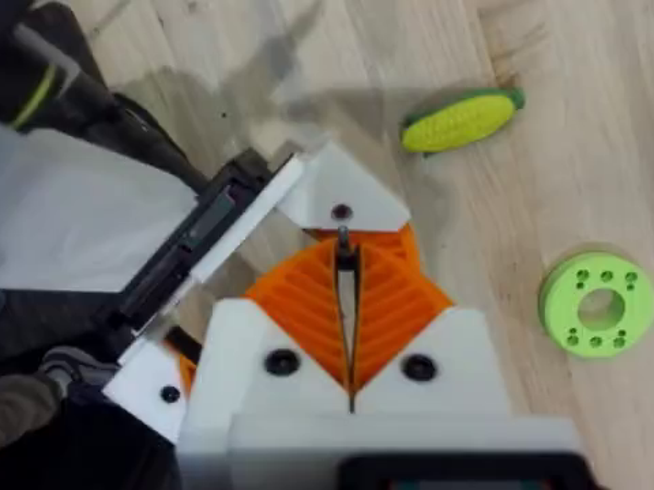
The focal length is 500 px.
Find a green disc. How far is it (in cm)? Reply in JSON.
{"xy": [597, 300], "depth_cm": 42.4}
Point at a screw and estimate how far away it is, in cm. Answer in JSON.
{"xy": [282, 360], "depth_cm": 14.0}
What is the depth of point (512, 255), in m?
0.42
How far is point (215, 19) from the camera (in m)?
0.38
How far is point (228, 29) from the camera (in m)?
0.38
